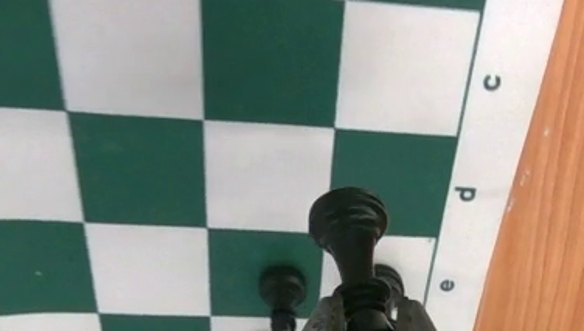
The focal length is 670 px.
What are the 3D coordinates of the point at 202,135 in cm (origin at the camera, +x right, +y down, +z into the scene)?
(-2.5, -0.8, 19.9)

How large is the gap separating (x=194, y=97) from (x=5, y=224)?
0.073 m

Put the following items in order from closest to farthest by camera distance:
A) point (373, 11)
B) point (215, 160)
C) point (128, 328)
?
point (373, 11) → point (215, 160) → point (128, 328)

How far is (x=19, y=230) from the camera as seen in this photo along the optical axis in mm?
215

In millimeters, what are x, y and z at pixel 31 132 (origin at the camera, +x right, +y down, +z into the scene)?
(-71, -8, 199)

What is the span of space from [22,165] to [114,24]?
52mm

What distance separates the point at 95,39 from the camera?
18.5 centimetres

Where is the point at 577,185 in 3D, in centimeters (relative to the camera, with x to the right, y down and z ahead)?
(9.1, 0.6, 20.7)

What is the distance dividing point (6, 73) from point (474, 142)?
130 mm

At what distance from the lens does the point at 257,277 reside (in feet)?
0.735

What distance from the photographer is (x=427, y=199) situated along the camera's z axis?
208mm

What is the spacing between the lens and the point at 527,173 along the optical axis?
20.5 centimetres

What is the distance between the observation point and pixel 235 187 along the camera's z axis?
0.679 feet

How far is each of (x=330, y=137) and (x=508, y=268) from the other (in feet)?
0.265

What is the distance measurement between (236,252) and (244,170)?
0.101 ft

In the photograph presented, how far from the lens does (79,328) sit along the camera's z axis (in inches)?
9.25

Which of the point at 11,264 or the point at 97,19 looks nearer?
the point at 97,19

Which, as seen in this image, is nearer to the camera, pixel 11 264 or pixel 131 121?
pixel 131 121

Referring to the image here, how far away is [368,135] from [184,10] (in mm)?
61

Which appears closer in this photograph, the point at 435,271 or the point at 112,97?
the point at 112,97

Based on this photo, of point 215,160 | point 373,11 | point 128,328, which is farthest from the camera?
point 128,328

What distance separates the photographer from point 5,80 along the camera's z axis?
191 mm

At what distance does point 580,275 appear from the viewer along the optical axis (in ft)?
0.738
